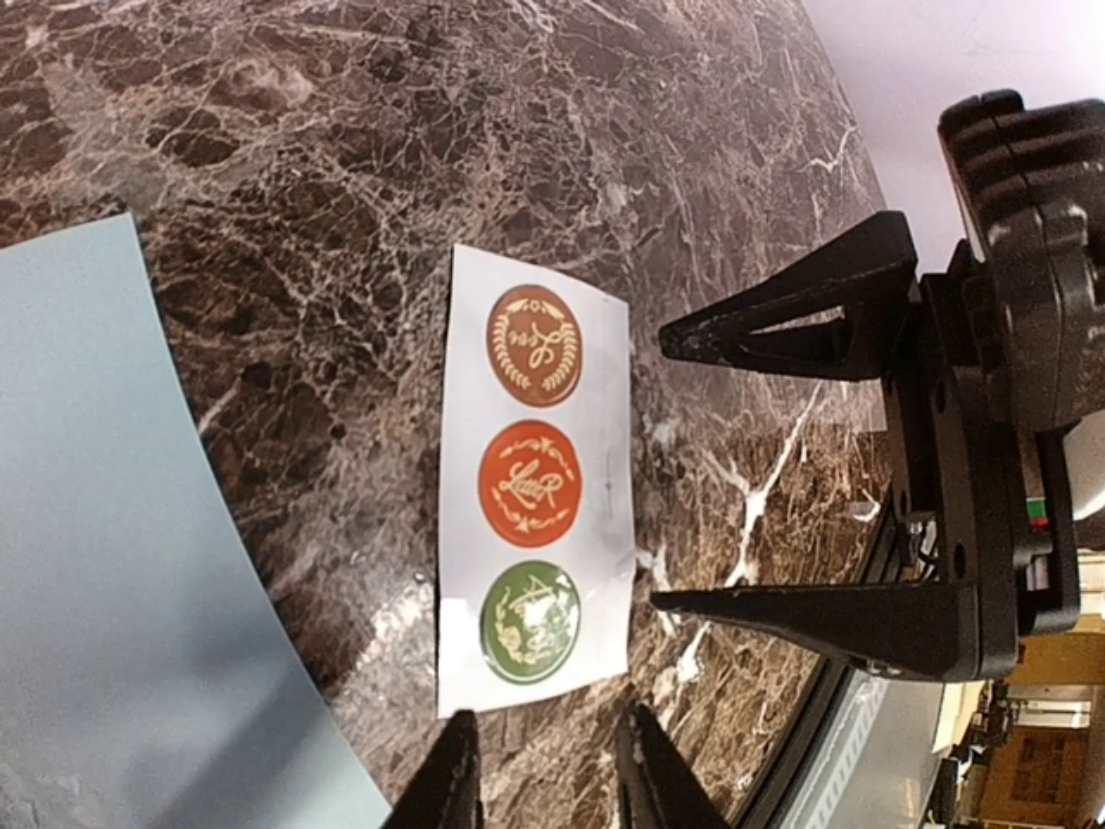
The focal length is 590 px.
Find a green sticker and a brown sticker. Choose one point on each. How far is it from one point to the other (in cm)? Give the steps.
Green sticker: at (530, 605), depth: about 14.7 cm
Brown sticker: at (536, 341), depth: about 15.6 cm
Offset across the image: about 6.8 cm
Depth offset = 15.6 - 14.7 = 0.9 cm
Total distance = sqrt(offset across the image^2 + depth offset^2) = sqrt(6.8^2 + 0.9^2) = 6.9 cm
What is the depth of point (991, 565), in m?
0.094
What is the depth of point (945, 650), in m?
0.093
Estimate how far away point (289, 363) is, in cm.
11.3
